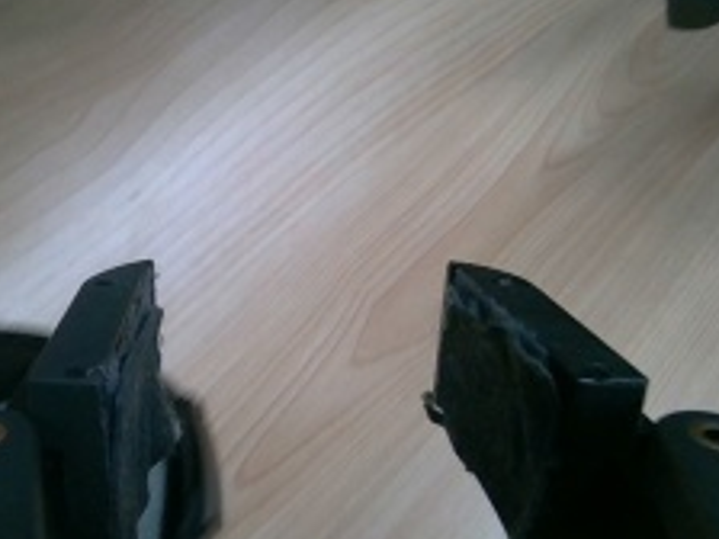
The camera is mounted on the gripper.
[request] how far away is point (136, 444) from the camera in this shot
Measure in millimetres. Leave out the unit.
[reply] 85
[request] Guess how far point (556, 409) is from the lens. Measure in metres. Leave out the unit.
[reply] 0.078
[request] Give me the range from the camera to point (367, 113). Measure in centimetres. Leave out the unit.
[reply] 28.6
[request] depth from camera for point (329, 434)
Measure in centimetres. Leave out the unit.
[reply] 23.3
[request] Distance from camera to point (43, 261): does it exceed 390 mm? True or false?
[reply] false
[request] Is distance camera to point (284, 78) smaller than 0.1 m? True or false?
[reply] false
